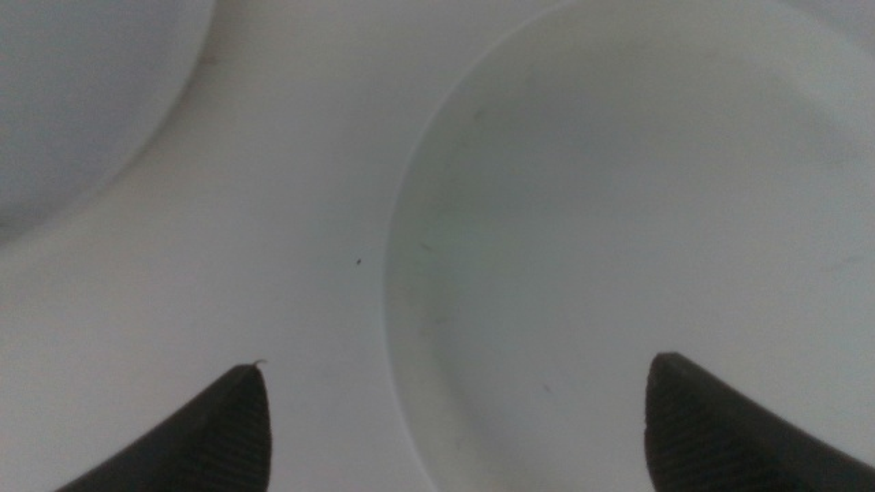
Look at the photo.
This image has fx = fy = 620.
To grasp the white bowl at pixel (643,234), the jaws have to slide right.
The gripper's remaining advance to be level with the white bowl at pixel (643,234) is 8 centimeters.
